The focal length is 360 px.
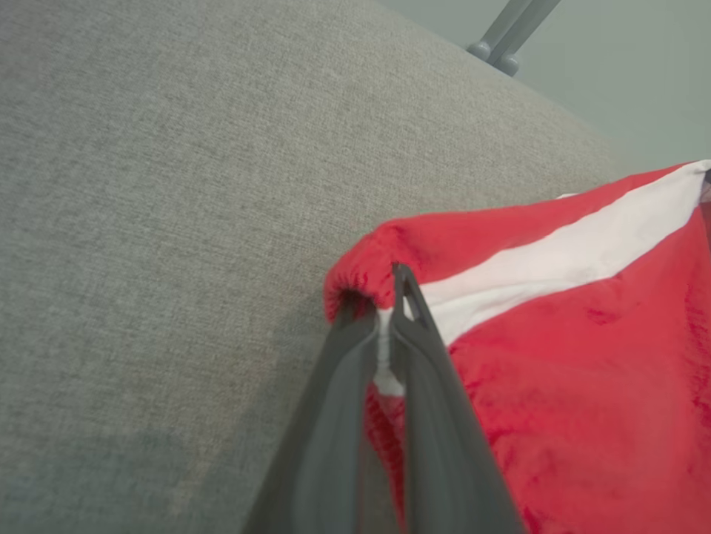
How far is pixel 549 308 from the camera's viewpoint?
0.555 feet

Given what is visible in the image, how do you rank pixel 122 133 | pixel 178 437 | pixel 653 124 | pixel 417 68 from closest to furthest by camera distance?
pixel 178 437
pixel 122 133
pixel 417 68
pixel 653 124

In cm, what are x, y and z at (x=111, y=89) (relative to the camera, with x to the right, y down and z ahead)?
(-9.1, -6.6, 13.3)

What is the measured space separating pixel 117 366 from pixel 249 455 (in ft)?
0.150

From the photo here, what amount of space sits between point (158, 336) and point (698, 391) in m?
0.259

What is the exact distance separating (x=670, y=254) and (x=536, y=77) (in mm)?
487

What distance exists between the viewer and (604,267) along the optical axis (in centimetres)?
19.2

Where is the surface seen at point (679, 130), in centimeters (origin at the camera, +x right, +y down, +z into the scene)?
(64.0, -26.8, 65.3)

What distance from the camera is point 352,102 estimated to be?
181 mm

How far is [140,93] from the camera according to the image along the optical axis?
13.7 cm

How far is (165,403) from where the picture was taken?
10.6 cm

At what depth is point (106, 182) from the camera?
0.395 ft

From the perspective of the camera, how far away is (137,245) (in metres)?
0.117

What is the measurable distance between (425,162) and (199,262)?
0.119 meters

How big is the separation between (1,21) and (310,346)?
16.6cm

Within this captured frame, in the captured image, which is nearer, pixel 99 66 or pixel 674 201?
pixel 99 66

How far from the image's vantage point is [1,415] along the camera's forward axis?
9.2cm

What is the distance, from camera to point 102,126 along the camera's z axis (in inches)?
4.99

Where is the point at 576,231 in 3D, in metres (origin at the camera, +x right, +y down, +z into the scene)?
(0.123, -0.020, 0.194)

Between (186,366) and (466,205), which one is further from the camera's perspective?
(466,205)

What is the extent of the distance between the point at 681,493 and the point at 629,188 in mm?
171

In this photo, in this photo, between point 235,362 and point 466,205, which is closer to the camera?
point 235,362

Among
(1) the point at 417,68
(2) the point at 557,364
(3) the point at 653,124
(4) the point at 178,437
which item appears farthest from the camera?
(3) the point at 653,124
